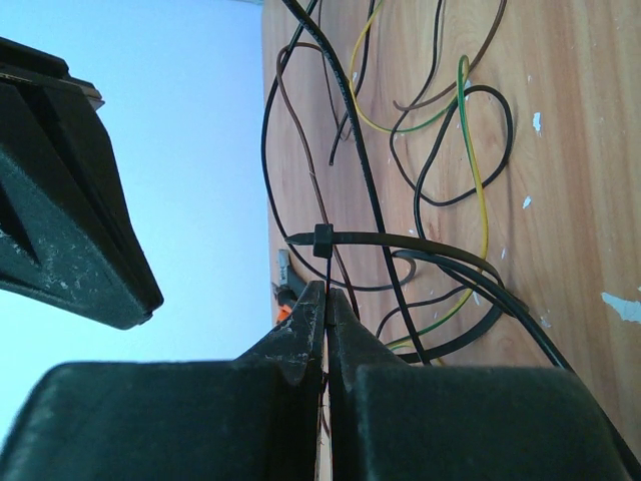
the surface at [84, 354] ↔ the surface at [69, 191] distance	23 inches
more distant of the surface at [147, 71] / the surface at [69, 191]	the surface at [147, 71]
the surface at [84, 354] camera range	23 inches
